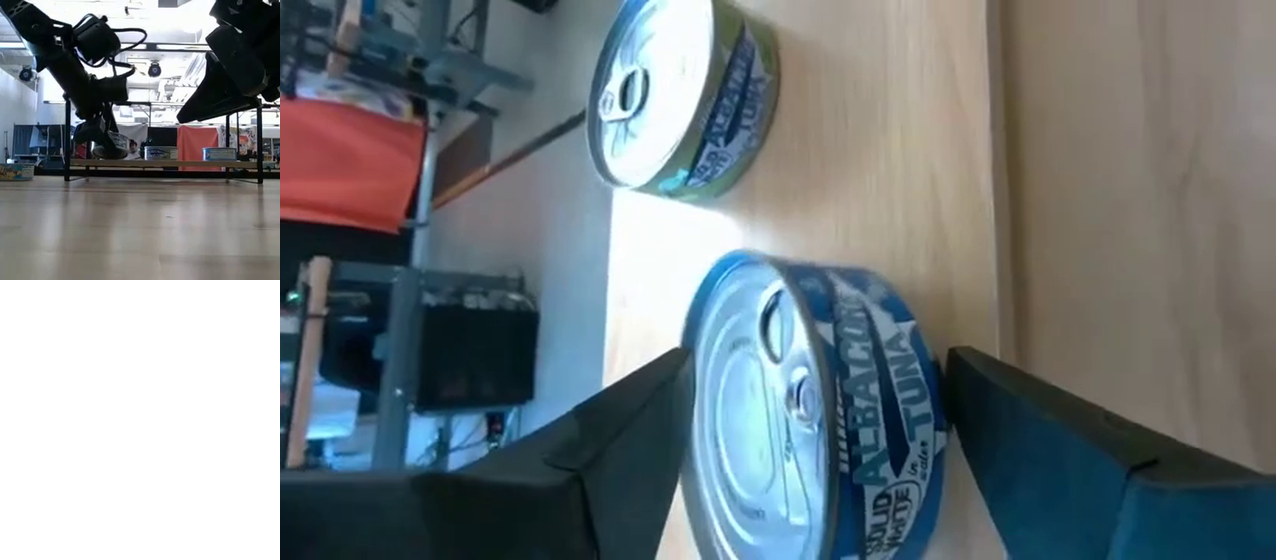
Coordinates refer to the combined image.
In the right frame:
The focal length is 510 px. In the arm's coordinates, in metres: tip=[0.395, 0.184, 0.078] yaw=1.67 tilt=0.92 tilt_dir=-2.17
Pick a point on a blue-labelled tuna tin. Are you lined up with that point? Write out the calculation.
Blue-labelled tuna tin: pixel (825, 420)
Spot straight below the gripper: (827, 372)
Offset right in the picture ≈ 0.013 m
Offset up in the picture ≈ -0.008 m
Picture right, in the arm's axes = (cos(yaw), sin(yaw)) = (cos(1.67), sin(1.67)) = (-0.099, 0.995)
Picture up, in the arm's axes = (-sin(yaw), cos(yaw)) = (-0.995, -0.099)
Move = offset right * picture right + offset up * picture up = 0.013 * (-0.099, 0.995) + (-0.008) * (-0.995, -0.099) = (0.007, 0.014) m
Target = tip + move = (0.395, 0.184) + (0.007, 0.014) = (0.402, 0.198) m
Distance to move = sqrt(0.007^2 + 0.014^2) = 0.016 m
Lined up (within 0.02 m)? 0.016 < 0.02, so yes
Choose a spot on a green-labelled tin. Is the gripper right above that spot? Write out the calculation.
Green-labelled tin: pixel (687, 94)
Spot straight below the gripper: (827, 372)
Offset right in the picture ≈ -0.060 m
Offset up in the picture ≈ 0.093 m
Picture right, in the arm's axes = (cos(yaw), sin(yaw)) = (cos(1.67), sin(1.67)) = (-0.099, 0.995)
Picture up, in the arm's axes = (-sin(yaw), cos(yaw)) = (-0.995, -0.099)
Move = offset right * picture right + offset up * picture up = -0.060 * (-0.099, 0.995) + 0.093 * (-0.995, -0.099) = (-0.087, -0.069) m
Target = tip + move = (0.395, 0.184) + (-0.087, -0.069) = (0.308, 0.115) m
Distance to move = sqrt((-0.087)^2 + (-0.069)^2) = 0.111 m
Lined up (within 0.02 m)? 0.111 >= 0.02, so no
